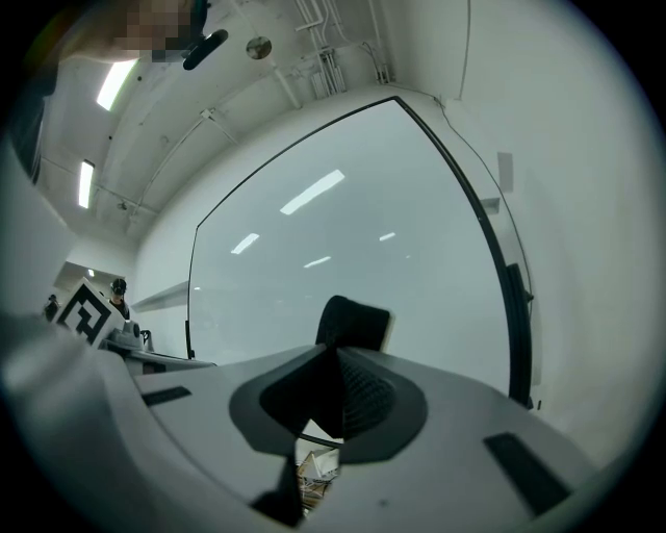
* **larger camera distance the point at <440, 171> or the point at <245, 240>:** point at <245, 240>
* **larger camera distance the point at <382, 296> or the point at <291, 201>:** point at <291, 201>
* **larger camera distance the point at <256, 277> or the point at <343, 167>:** point at <256, 277>
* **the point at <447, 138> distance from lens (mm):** 247
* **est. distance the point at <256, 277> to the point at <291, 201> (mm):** 231
